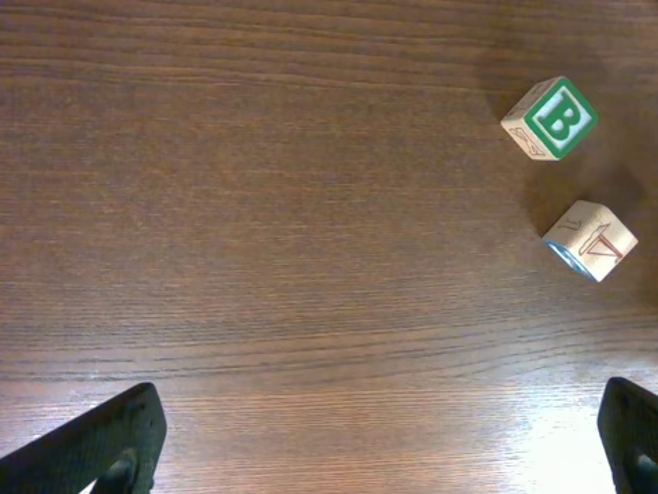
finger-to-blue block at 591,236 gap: 18.3 cm
